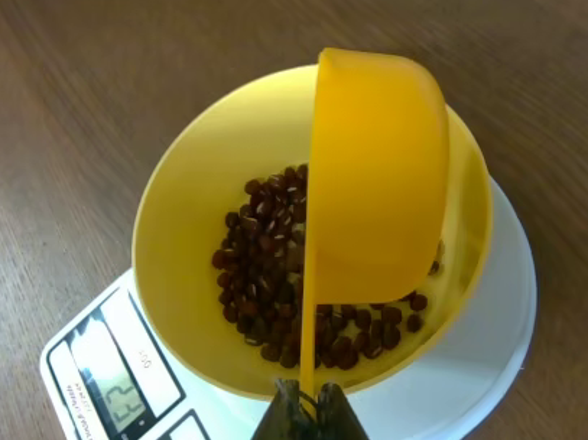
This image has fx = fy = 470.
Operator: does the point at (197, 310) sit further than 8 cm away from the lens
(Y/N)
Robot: Y.
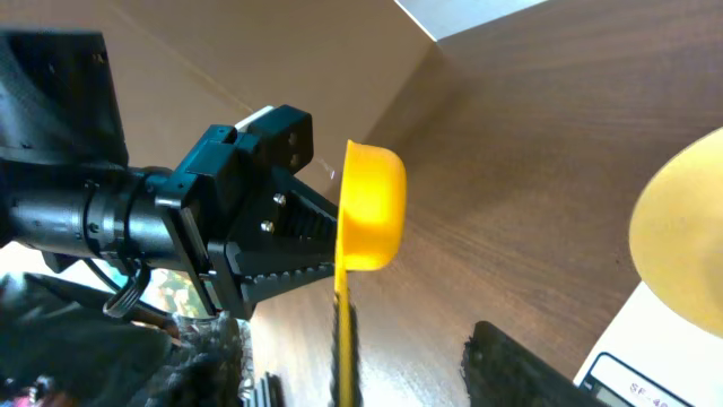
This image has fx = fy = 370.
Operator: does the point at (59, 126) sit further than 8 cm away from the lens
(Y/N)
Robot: Y.
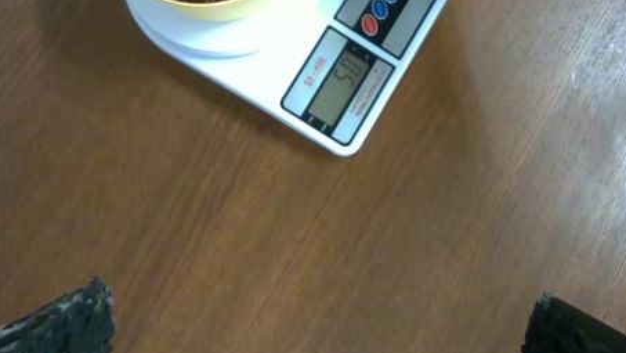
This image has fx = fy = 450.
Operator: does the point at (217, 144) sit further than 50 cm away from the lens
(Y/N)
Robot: N.
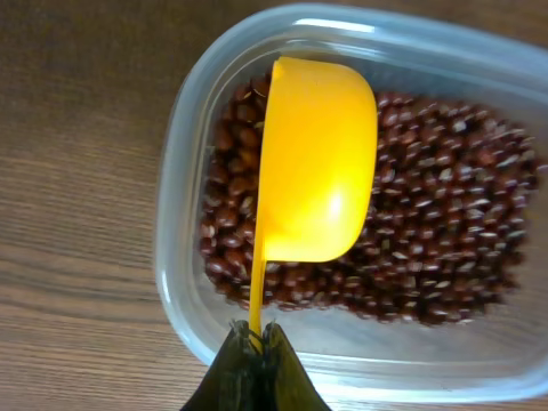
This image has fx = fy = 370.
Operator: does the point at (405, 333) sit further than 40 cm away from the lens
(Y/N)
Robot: N.
